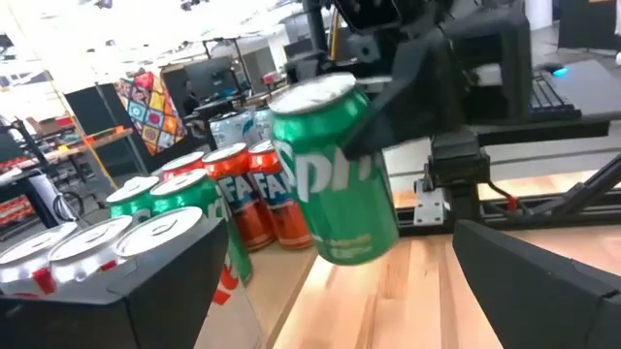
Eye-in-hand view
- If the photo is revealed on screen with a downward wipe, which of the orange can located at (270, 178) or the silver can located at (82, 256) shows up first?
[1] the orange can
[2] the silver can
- [1] the orange can
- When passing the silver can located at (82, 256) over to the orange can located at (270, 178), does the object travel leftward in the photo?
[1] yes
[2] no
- [2] no
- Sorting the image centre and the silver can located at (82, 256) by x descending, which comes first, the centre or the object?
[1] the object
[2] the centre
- [2] the centre
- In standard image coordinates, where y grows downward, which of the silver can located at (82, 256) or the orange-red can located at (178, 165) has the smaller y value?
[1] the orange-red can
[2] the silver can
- [1] the orange-red can
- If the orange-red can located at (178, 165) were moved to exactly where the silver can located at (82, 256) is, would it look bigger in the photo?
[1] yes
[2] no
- [1] yes
